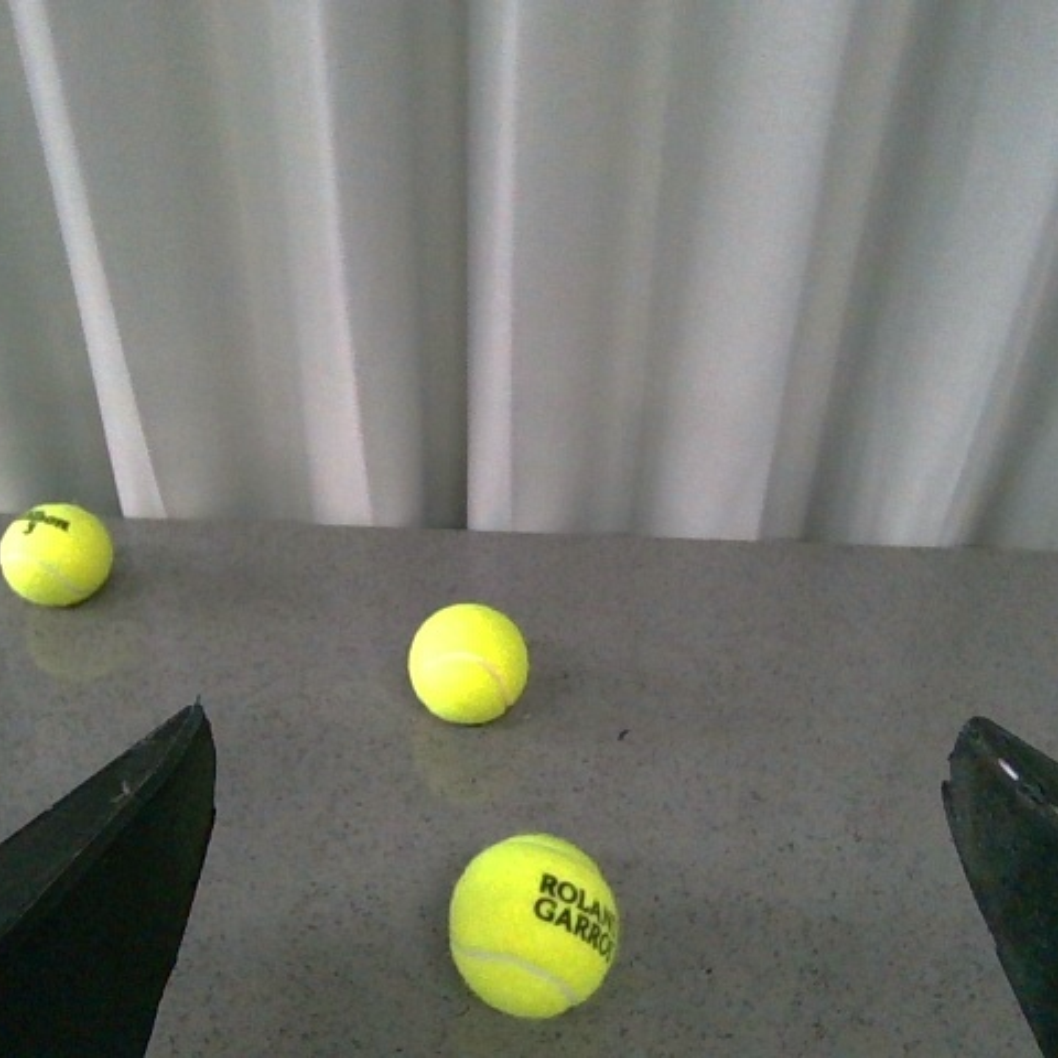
Query: Quick check: width of the ball at [538, 924]? (in inches)
Result: 2.6 inches
Query: Can you tell how far the ball at [538, 924] is from the camera? (in inches)
Result: 12.9 inches
